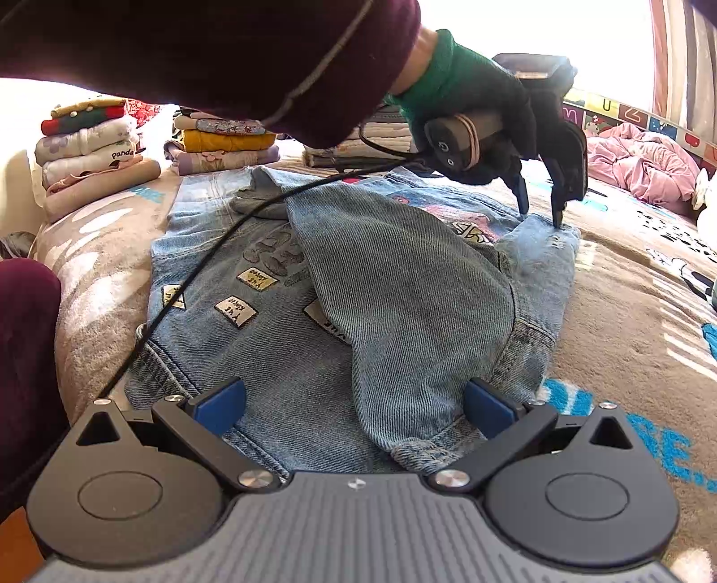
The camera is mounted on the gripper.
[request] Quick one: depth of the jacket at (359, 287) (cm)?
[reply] Close to 17.3 cm.
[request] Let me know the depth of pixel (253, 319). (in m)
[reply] Approximately 0.176 m.
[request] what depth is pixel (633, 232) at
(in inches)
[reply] Roughly 15.9 in.
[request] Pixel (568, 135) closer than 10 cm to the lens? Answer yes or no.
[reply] no
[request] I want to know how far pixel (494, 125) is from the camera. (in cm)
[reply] Close to 20.0 cm.
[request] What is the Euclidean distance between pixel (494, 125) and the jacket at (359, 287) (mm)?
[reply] Straight line: 157 mm.
